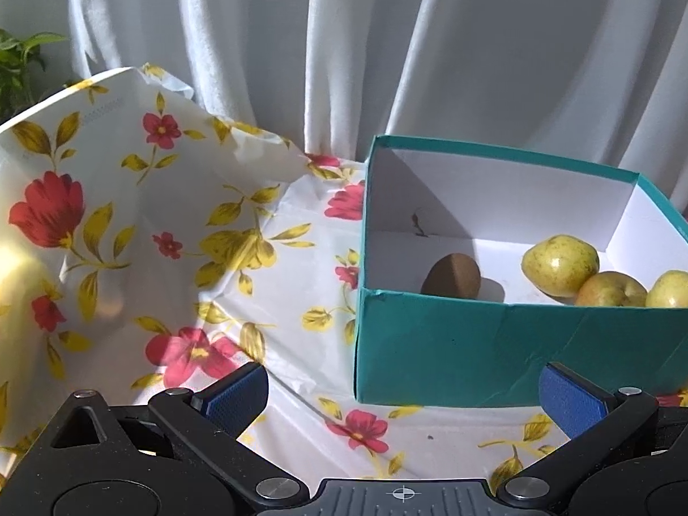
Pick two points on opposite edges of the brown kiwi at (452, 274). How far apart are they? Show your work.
True span ≈ 4.3 cm
Edge pixels: (429, 272), (480, 278)
Span in pixels = √((480 - 429)² + (278 - 272)²) = 51 px
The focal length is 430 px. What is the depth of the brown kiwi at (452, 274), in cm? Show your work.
Distance = focal length × true span / span in pixels = 430 × 4.3 / 51 = 36.3 cm
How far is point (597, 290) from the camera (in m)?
0.324
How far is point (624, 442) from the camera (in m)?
0.069
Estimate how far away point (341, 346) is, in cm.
31.9
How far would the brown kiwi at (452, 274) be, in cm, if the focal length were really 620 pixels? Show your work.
Distance = focal length × true span / span in pixels = 620 × 4.3 / 51 = 52.3 cm
